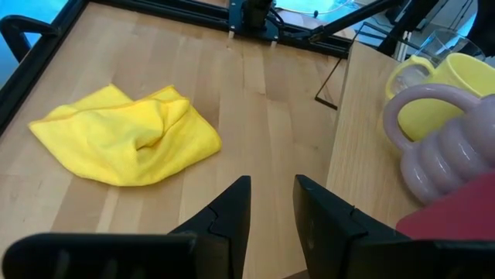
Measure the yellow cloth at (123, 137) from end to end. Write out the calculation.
True size ≈ 20.5 cm
Edges: (61, 164), (194, 107)
Size in pixels = √((194 - 61)² + (164 - 107)²) = 145 px
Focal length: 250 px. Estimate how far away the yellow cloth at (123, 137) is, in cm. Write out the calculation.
Depth = focal length × true size / size in pixels = 250 × 20.5 / 145 = 35.3 cm
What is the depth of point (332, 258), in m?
0.067
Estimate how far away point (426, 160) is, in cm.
24.4
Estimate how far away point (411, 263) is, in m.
0.039
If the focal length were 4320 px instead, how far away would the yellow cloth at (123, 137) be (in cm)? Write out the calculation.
Depth = focal length × true size / size in pixels = 4320 × 20.5 / 145 = 610.8 cm
